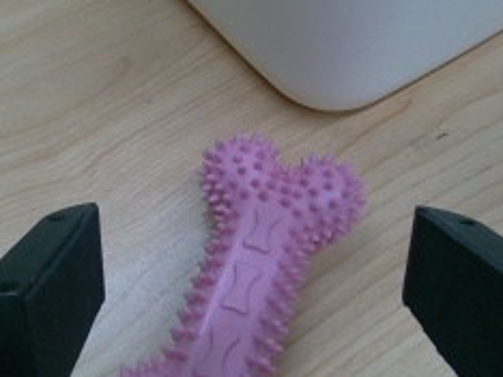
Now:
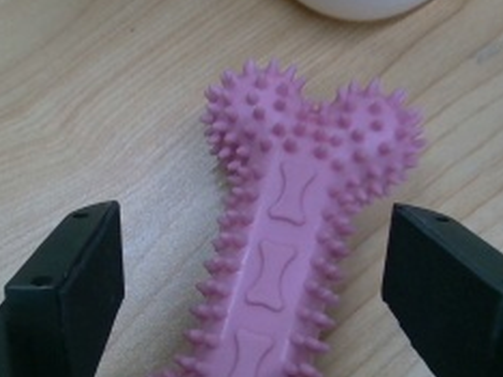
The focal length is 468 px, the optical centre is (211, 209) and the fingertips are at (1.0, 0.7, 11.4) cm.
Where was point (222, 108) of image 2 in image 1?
[215, 164]
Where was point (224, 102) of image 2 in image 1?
[217, 160]
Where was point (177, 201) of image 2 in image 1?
[173, 235]
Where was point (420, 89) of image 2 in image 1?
[369, 166]
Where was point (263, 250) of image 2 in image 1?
[236, 269]
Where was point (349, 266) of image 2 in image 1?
[304, 296]
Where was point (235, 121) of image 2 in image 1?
[224, 175]
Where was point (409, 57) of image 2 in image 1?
[363, 141]
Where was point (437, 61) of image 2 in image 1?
[384, 146]
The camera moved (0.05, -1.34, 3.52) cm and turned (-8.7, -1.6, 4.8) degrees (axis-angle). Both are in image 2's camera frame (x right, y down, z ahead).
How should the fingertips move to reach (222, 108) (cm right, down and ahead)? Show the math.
Match in image 1: (215, 164)
Lens distortion: small
Without the rotation = (215, 164) rotated by (8.7, 1.6, -4.8) degrees = (221, 90)
Shift in y = 90 - 108 = -18 px
Pixels from centre = 90 - 209 = -119 px
Depth = (focal length × move down - pixels from centre × move ahead) / shift = (468 × (-1.34) - (-119) × 3.52) / (-18) = (-627.12 - (-418.88)) / (-18) = -208.24 / (-18) = 11.6 cm
Right of the camera = (x - centre x) × depth / focal length = (222 - 211) × 11.6 / 468 = 0.3 cm
Down from the camera = (y - centre y) × depth / focal length = (108 - 209) × 11.6 / 468 = -2.5 cm
From the fingertips = (right, down, depth) - fingertips = (0.3, -2.5, 11.6) - (1.0, 0.7, 11.4) = (-0.7, -3.2, 0.2) cm
Would the fingertips close on that exact spot? no
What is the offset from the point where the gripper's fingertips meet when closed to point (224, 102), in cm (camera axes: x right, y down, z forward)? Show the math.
Match in image 1: (217, 160)
Lens distortion: small
Without the rotation = (217, 160) rotated by (8.7, 1.6, -4.8) degrees = (223, 86)
Shift in y = 86 - 102 = -16 px
Pixels from centre = 86 - 209 = -123 px
Depth = (focal length × move down - pixels from centre × move ahead) / shift = (468 × (-1.34) - (-123) × 3.52) / (-16) = (-627.12 - (-432.96)) / (-16) = -194.16 / (-16) = 12.1 cm
Right of the camera = (x - centre x) × depth / focal length = (224 - 211) × 12.1 / 468 = 0.3 cm
Down from the camera = (y - centre y) × depth / focal length = (102 - 209) × 12.1 / 468 = -2.8 cm
From the fingertips = (right, down, depth) - fingertips = (0.3, -2.8, 12.1) - (1.0, 0.7, 11.4) = (-0.7, -3.5, 0.7) cm
Would the fingertips close on that exact spot? no
